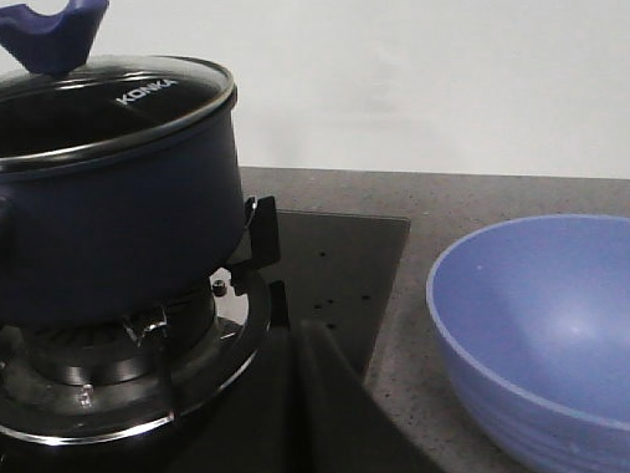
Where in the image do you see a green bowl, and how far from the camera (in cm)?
I don't see any green bowl in this image.
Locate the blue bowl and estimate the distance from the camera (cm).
[572, 350], 32.9 centimeters
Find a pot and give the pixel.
[80, 232]
